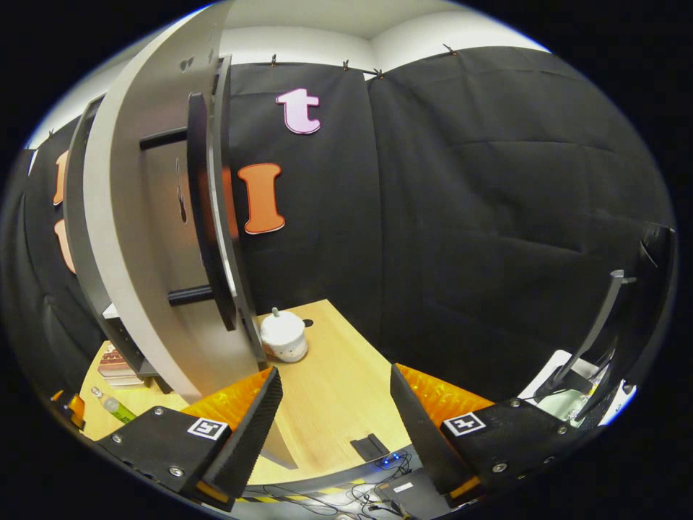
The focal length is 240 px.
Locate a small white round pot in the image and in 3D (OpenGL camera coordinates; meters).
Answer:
(283, 337), at (-0.166, -0.234, -0.562)

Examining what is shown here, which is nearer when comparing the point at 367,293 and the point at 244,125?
the point at 244,125

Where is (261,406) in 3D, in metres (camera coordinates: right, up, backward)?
(-0.042, -0.086, -0.089)

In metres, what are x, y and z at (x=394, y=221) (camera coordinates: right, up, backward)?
(0.198, 0.179, -0.916)

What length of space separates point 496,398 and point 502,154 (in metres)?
0.987

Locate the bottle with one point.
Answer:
[113,406]

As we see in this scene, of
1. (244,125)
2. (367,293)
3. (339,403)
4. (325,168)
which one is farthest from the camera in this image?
(367,293)

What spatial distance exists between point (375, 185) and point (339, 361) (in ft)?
2.484

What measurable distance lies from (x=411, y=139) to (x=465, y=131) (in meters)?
0.224

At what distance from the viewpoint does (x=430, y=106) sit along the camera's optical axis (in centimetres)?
60.6

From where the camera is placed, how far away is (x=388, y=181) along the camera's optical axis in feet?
2.892

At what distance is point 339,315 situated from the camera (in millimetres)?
844

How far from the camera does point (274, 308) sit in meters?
0.586

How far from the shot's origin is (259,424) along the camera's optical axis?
0.258 ft

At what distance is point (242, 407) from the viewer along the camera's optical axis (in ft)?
0.268

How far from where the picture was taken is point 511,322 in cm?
57.3

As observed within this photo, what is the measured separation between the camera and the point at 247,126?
0.603 meters

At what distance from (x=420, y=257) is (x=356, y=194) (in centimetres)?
37.1

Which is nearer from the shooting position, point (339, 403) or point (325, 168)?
point (339, 403)
